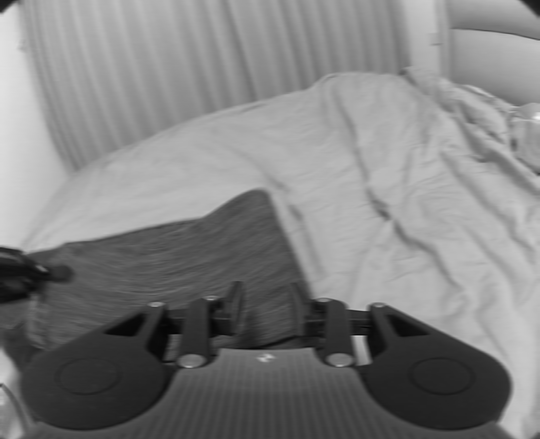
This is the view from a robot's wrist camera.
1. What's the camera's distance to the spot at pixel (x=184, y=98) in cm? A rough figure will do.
around 127 cm
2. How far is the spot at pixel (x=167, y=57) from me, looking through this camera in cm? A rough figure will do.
around 109 cm
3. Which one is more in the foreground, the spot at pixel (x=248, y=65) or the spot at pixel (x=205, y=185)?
the spot at pixel (x=205, y=185)
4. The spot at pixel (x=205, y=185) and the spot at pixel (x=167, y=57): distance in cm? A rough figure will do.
around 121 cm
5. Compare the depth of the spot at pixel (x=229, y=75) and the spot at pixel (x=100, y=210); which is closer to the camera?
the spot at pixel (x=100, y=210)
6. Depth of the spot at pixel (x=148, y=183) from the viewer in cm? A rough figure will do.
around 53 cm
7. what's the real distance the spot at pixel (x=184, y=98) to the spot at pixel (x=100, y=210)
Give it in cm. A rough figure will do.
around 108 cm
